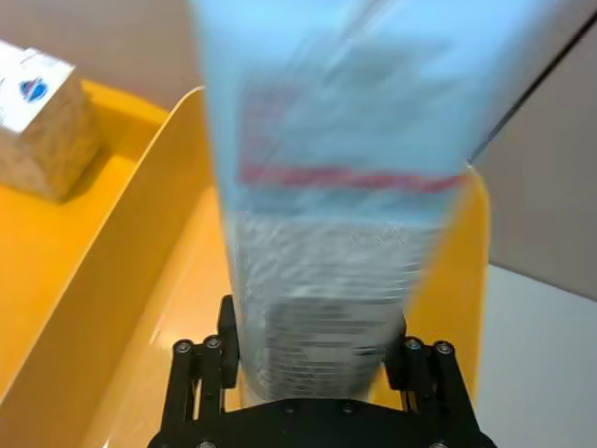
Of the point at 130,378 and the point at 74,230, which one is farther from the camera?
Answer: The point at 74,230.
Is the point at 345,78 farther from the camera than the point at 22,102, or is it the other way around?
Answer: The point at 22,102.
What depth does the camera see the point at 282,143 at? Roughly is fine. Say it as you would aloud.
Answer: Seven centimetres.
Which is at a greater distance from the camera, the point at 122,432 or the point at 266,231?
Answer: The point at 122,432.
